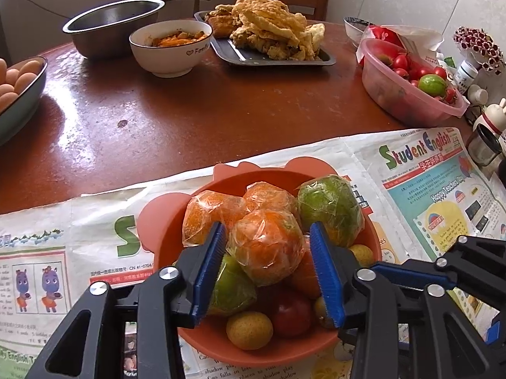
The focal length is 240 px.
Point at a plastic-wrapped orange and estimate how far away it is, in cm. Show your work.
Location: (265, 241)
Edges: (246, 215), (292, 271)
Size in the image = sqrt((292 - 246)**2 + (271 - 215)**2) = 72 px
Real size ~ 3.8 cm
Distance = focal length * real size / size in the image = 240 * 3.8 / 72 = 12.7 cm
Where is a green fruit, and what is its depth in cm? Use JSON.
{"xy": [431, 83], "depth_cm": 28.4}
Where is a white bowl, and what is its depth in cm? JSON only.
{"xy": [167, 62], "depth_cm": 25.7}
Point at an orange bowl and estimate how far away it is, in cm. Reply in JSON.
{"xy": [160, 220], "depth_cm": 14.6}
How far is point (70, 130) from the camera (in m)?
0.21
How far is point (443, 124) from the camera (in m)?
0.36
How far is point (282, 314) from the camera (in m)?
0.12
